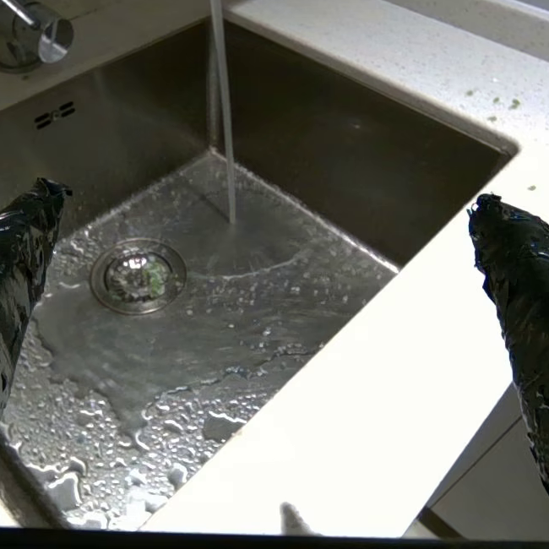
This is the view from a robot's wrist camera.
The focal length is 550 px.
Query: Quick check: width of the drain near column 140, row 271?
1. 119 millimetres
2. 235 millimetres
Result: 1.
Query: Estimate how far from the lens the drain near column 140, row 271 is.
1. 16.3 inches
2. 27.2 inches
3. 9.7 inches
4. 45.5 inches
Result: 2.
